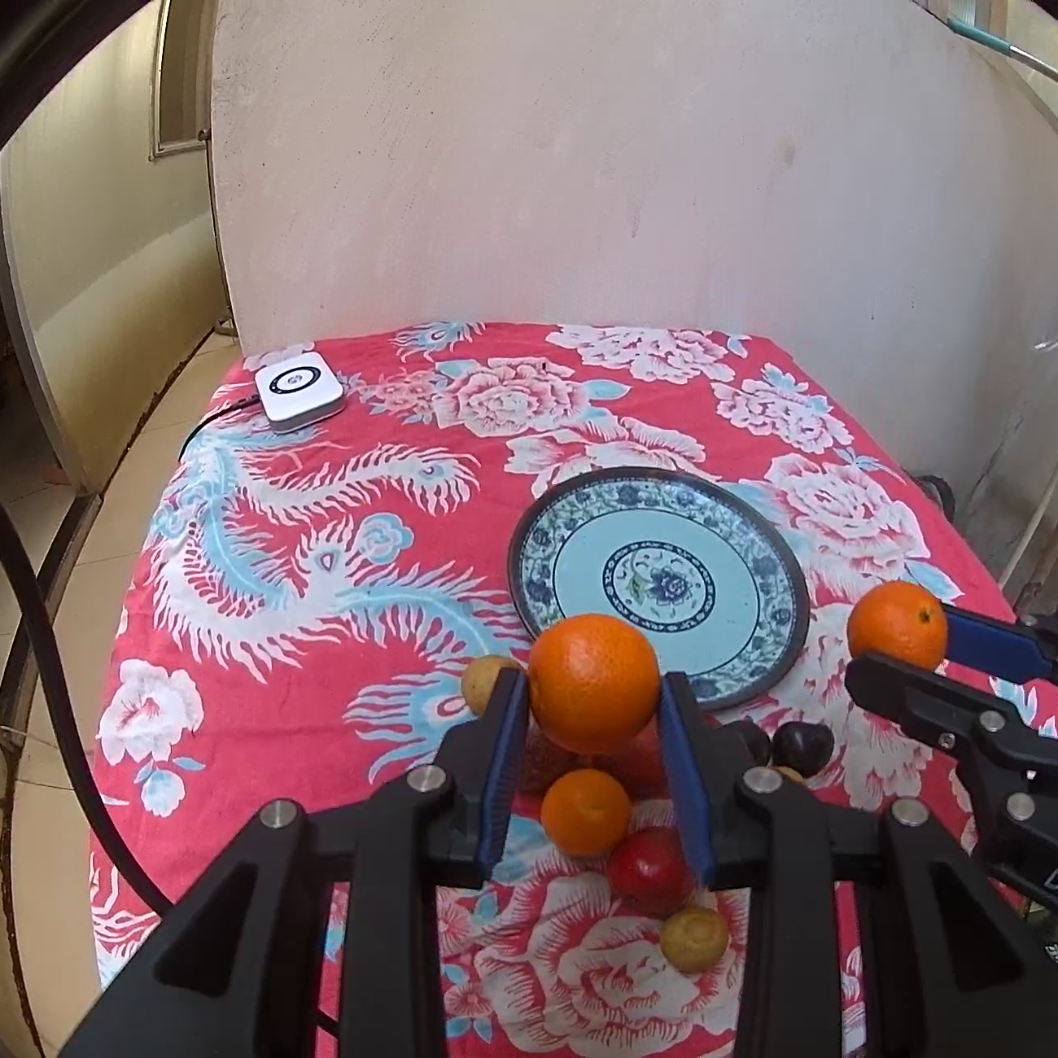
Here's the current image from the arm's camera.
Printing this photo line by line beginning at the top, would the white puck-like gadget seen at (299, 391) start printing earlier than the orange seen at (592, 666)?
yes
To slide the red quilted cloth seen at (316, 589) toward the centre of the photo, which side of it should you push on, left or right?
left
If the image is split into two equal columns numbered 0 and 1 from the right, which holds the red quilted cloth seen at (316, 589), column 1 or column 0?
column 1
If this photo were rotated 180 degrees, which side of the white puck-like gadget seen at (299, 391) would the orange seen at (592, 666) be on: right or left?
left
